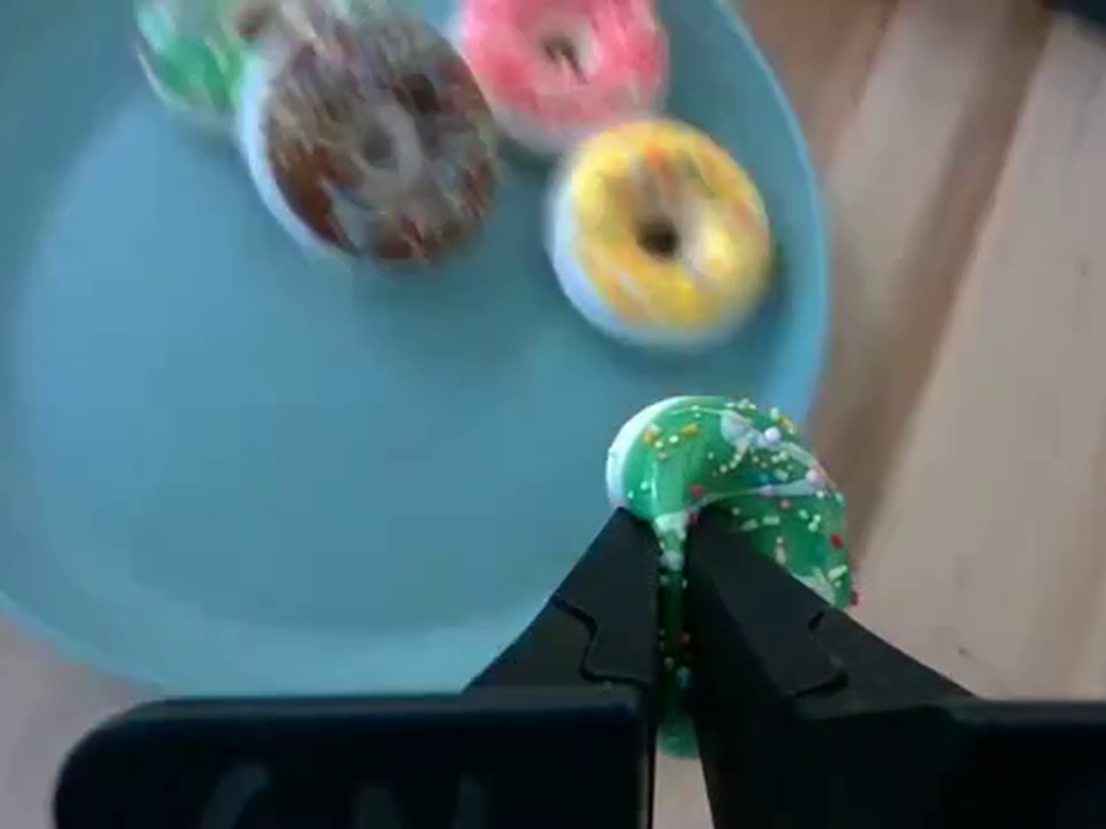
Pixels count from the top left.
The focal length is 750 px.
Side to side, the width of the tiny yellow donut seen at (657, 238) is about 47 mm.
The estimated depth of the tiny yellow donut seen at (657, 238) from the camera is 155 mm.
